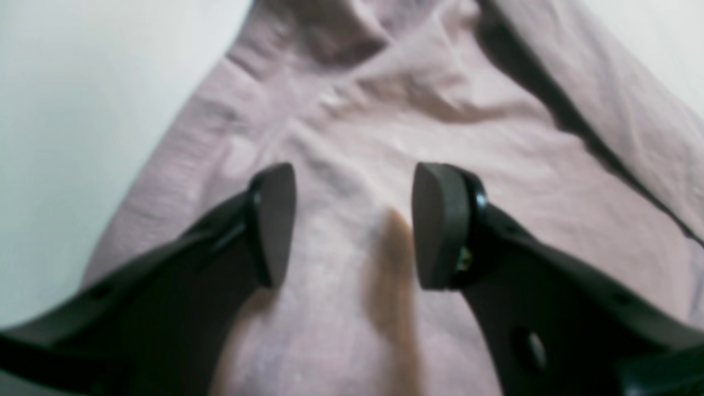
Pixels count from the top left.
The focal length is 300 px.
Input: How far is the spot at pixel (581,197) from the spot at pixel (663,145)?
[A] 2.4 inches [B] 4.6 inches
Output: A
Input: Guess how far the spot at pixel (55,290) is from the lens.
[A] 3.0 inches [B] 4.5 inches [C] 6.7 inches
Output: B
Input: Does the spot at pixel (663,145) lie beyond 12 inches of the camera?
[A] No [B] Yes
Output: A
